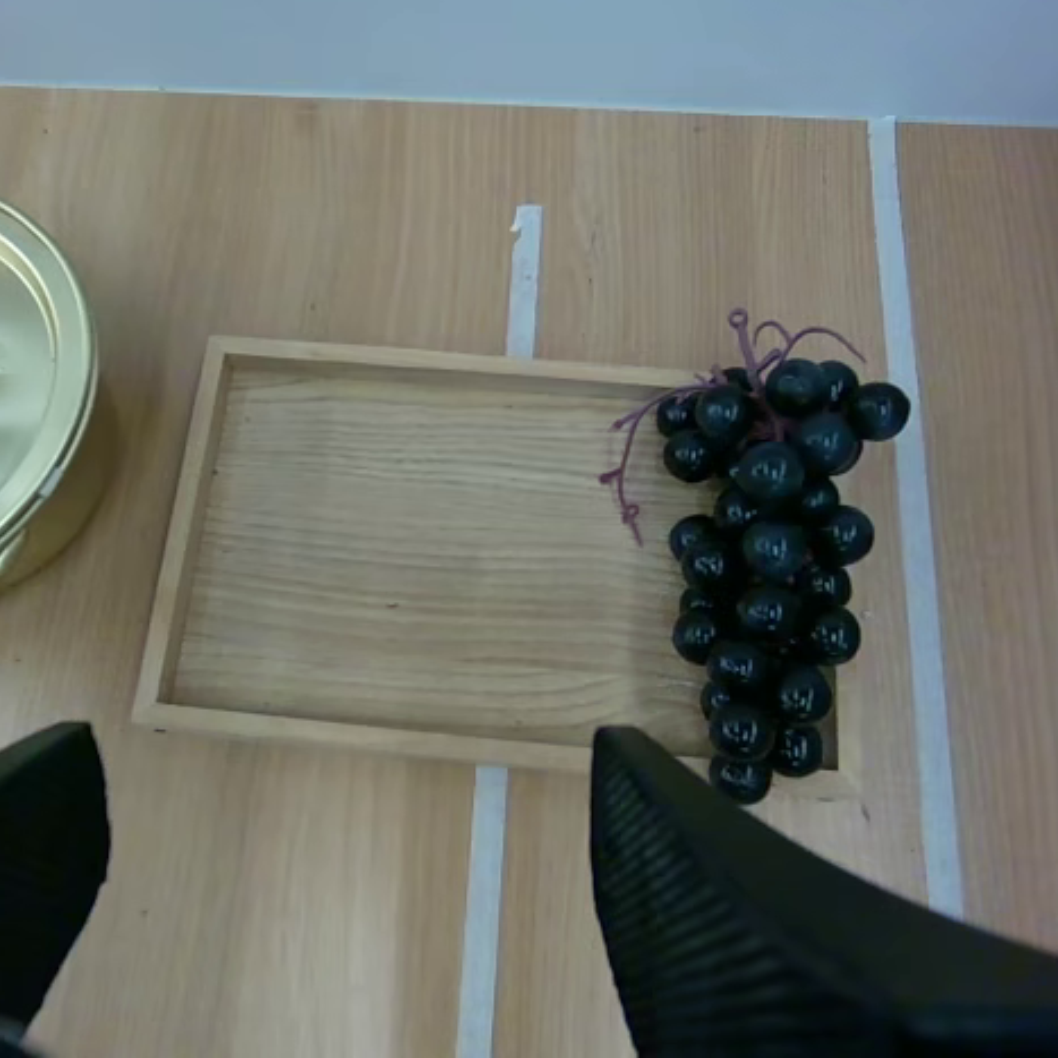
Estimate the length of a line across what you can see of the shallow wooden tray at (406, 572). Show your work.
Real size ≈ 15.8 cm
Edge pixels: (419, 756), (450, 354)
Apparent size = √((450 - 419)² + (756 - 354)²) = 403 px
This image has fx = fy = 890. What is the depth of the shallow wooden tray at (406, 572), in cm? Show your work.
Distance = focal length × real size / apparent size = 890 × 15.8 / 403 = 34.9 cm
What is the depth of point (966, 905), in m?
0.311
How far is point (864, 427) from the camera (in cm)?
30.2
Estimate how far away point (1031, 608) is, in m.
0.342
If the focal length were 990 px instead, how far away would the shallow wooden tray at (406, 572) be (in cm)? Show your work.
Distance = focal length × real size / apparent size = 990 × 15.8 / 403 = 38.8 cm
